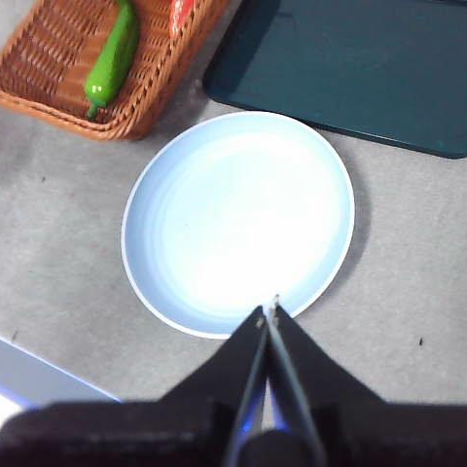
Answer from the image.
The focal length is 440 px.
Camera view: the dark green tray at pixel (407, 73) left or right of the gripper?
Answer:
Right.
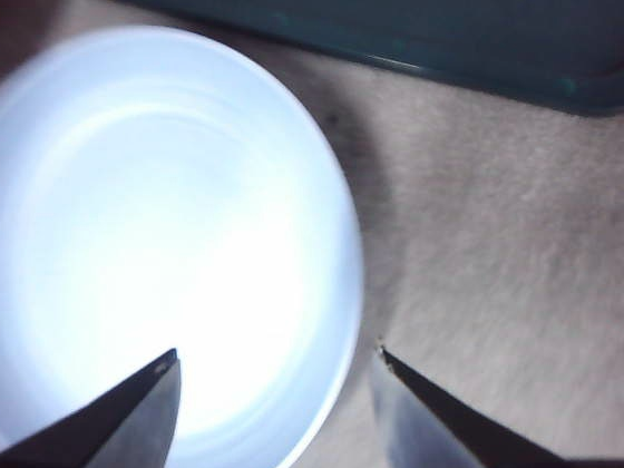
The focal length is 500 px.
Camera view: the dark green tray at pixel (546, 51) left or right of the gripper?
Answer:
Right.
